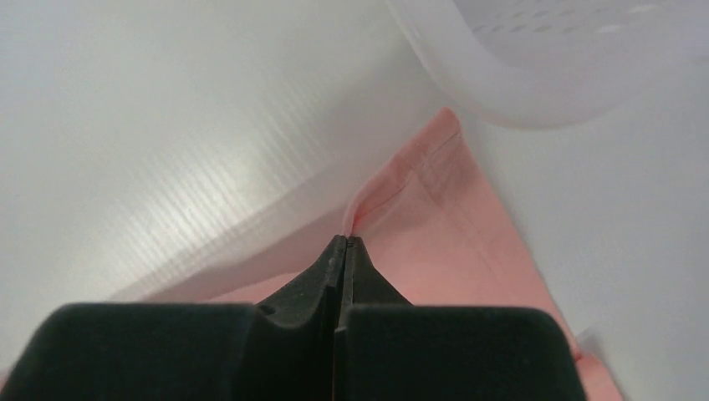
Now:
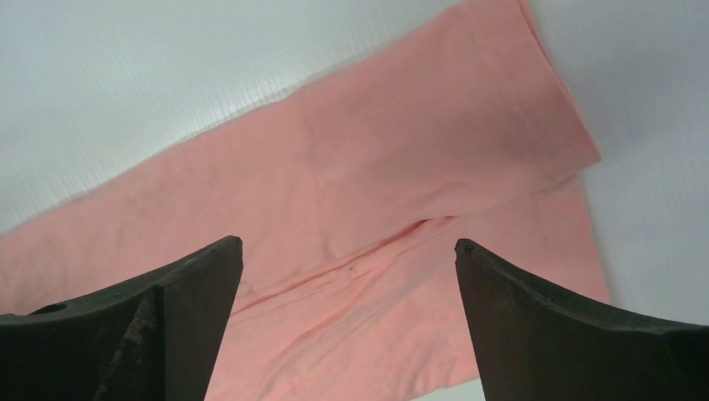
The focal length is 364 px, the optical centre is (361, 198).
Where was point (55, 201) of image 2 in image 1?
out of view
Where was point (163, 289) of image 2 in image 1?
on the gripper
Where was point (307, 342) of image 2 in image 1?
out of view
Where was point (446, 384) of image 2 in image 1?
out of view
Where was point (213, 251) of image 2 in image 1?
on the gripper
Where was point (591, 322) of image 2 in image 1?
on the gripper
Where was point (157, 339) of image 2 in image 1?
on the gripper
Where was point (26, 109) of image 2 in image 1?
out of view
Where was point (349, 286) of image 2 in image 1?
out of view
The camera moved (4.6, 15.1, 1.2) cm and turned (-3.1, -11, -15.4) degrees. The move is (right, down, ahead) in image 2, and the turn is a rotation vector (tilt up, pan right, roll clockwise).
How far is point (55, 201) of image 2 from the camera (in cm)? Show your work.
In image 1: out of view, so can't triangulate
Estimated depth ≈ 25.3 cm
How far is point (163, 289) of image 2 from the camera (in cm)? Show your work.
In image 1: it moves with the camera, so can't triangulate
Estimated depth ≈ 8.9 cm
